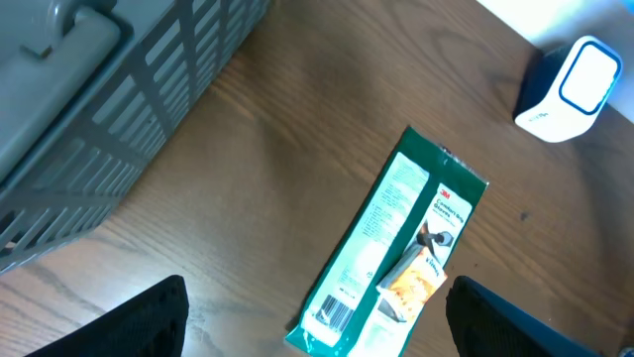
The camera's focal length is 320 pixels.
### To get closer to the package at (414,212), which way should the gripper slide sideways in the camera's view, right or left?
Right

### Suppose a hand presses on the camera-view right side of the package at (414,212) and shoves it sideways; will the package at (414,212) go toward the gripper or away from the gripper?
Toward the gripper

